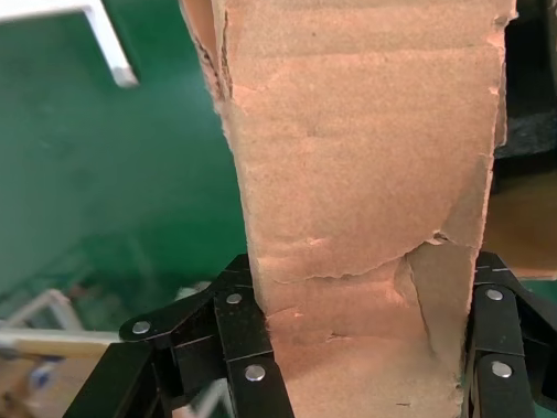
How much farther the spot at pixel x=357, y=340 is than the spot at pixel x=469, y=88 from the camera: 0.027 meters.
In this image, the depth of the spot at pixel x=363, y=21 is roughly 0.090 meters.
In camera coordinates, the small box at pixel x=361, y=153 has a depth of 0.100 meters.
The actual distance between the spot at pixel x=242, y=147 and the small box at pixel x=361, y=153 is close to 0.025 meters.
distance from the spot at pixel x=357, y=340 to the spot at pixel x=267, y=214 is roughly 0.041 meters
